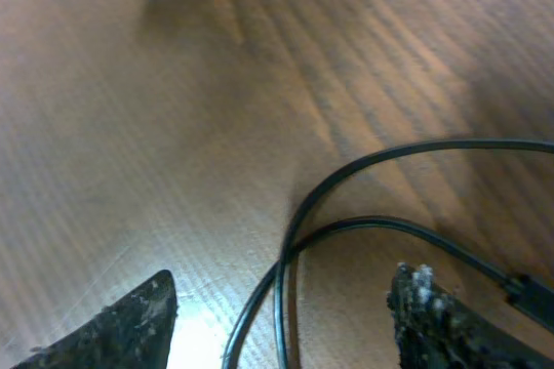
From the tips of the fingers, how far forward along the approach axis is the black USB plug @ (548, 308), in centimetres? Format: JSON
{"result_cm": 3.2}
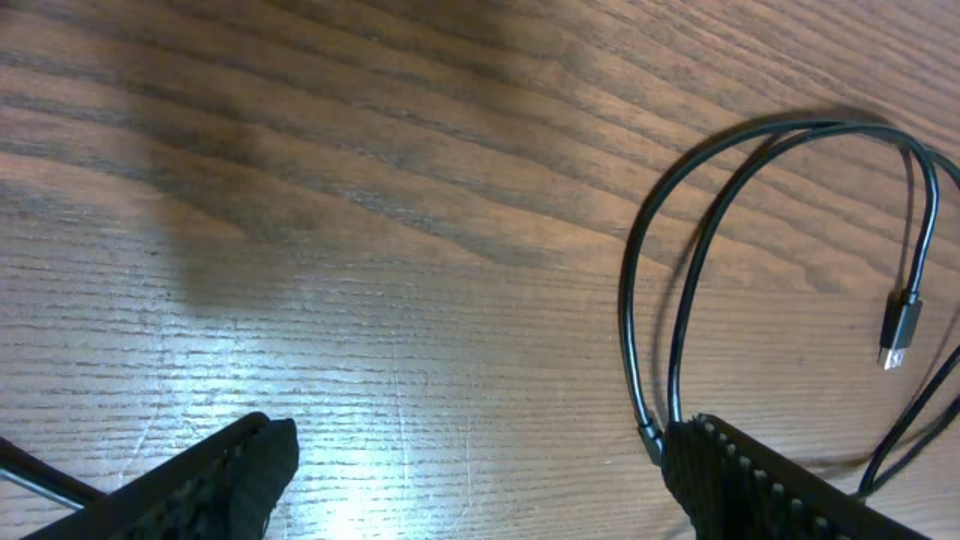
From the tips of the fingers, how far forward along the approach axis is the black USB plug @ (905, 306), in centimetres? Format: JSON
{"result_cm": 15.1}
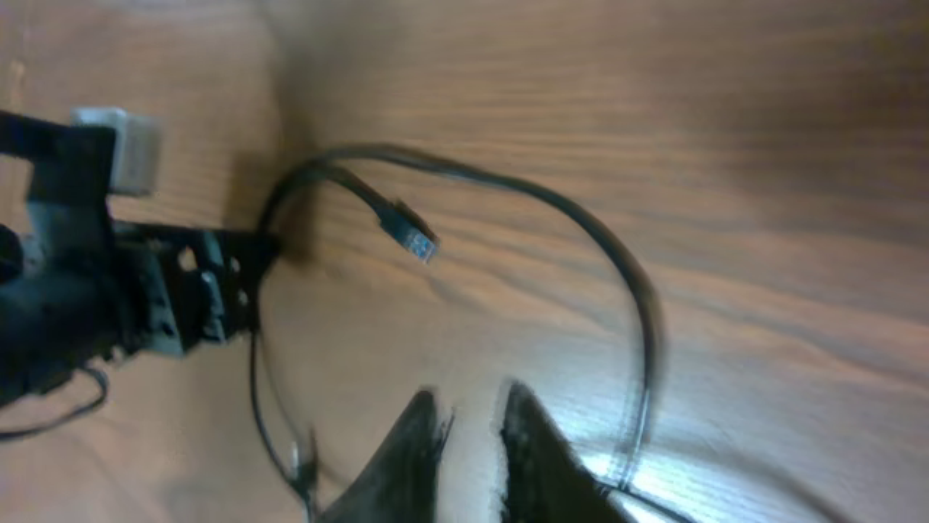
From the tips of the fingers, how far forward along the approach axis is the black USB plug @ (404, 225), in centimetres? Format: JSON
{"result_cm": 18.5}
